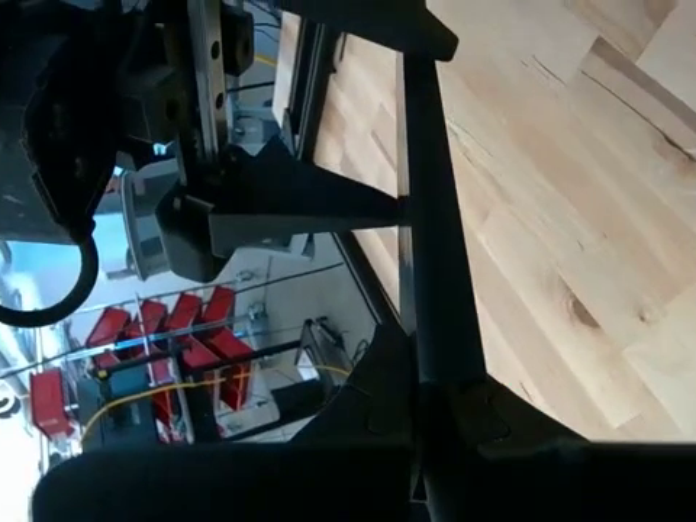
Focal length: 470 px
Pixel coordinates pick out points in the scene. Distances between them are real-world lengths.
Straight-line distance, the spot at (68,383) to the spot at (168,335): 71.9 cm.
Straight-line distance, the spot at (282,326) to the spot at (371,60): 368.5 cm.
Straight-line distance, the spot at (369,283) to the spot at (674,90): 39.7 cm.
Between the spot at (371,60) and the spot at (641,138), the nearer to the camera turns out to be the spot at (641,138).
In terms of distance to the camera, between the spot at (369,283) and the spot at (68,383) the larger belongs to the spot at (68,383).
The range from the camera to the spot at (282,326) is 406.0 cm.
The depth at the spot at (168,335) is 342.0 cm.
